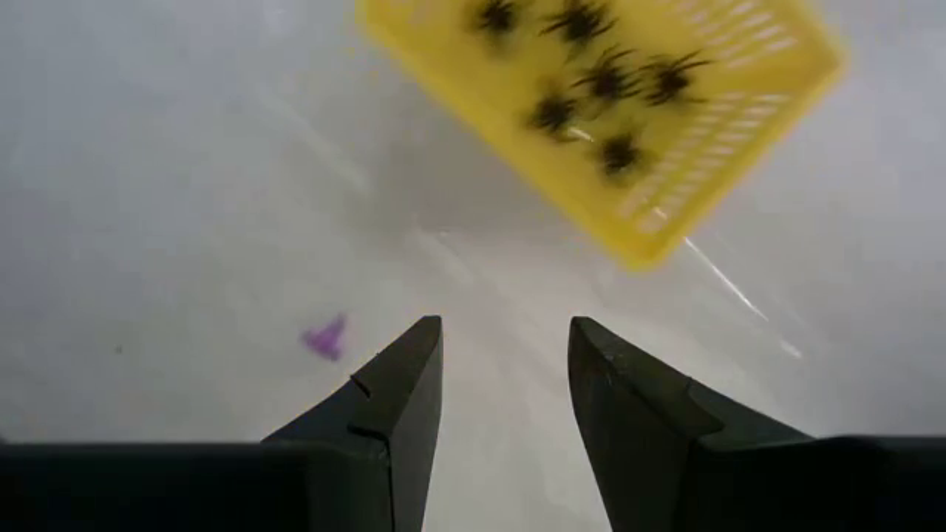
The lateral correction needed for the black spider at <668, 68> is to the right.
To face the yellow basket at <766, 45> head-on, the hand should translate 0.11 meters right and 0.07 meters up.
In the camera picture, the jaws need to travel toward the black spider at <668, 68> by going up.
The fingertips would come level with the yellow basket at <766, 45> after a forward move of 0.12 meters.
